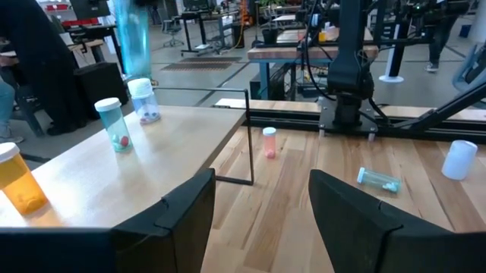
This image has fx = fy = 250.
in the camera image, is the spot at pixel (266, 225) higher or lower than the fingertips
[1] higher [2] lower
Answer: [2] lower
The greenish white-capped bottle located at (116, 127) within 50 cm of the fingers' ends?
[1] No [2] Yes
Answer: [2] Yes
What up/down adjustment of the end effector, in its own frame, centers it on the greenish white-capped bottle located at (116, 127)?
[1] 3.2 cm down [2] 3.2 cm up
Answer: [1] 3.2 cm down
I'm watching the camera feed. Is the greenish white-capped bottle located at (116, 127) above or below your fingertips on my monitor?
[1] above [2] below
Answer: [1] above
